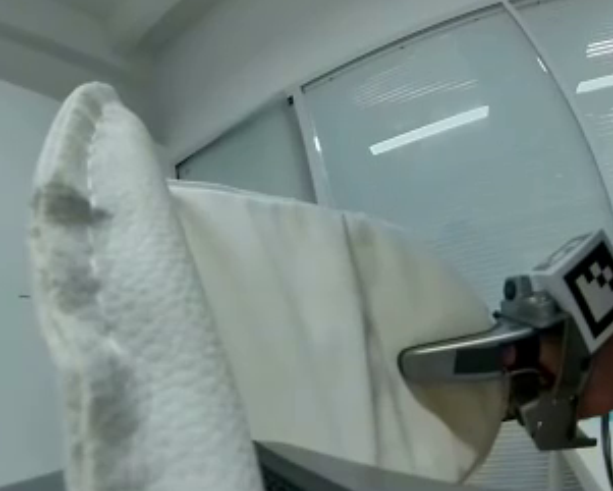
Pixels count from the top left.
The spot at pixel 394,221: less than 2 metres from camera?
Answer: yes
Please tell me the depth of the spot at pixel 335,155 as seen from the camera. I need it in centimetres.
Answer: 156.5
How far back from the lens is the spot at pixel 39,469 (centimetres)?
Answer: 76.1
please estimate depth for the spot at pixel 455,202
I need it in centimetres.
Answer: 131.3
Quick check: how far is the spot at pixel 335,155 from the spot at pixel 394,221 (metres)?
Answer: 0.441
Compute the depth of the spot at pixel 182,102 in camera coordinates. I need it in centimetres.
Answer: 212.9
